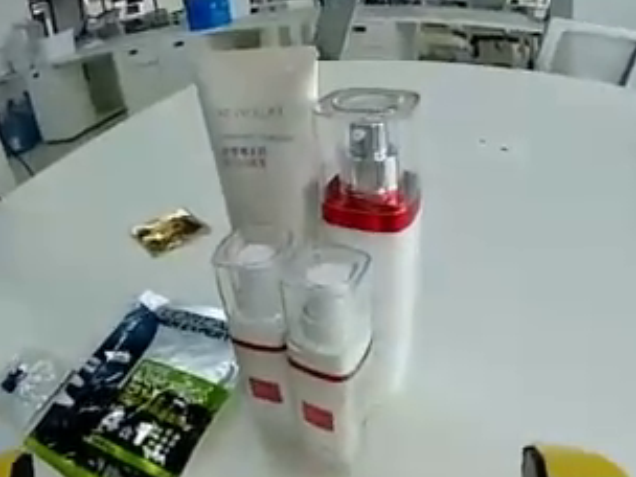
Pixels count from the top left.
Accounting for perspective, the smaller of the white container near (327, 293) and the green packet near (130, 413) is the white container.
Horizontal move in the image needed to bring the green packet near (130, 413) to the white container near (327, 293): right.
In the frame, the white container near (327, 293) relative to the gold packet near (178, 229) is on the right.
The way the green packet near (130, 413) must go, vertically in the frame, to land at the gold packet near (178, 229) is up.
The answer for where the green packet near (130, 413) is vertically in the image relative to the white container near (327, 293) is down.
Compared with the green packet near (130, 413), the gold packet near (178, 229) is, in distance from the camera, farther.
